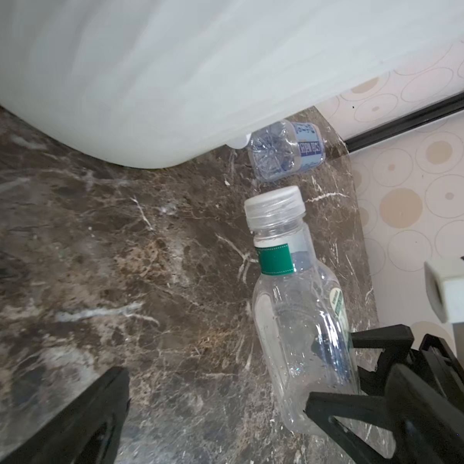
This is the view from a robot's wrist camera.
Relative to the gripper, the white cap near (276, 207) is on the right.
Seen from the hand camera, aiming at the white cap near (276, 207) calls for a shift up.
Measured along the approach axis, the fingertips are short of the white cap near (276, 207) by 9 cm.
